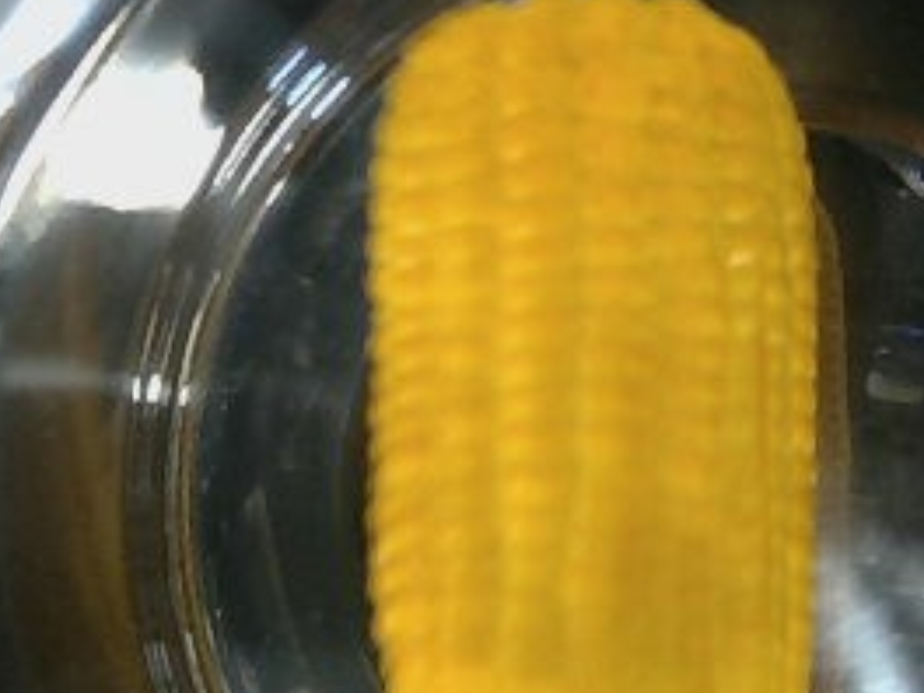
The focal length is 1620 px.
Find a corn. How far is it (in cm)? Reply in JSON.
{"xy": [593, 194], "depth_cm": 18.4}
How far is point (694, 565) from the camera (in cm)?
17.8
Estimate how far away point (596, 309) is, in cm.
18.2
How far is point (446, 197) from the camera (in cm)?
18.7
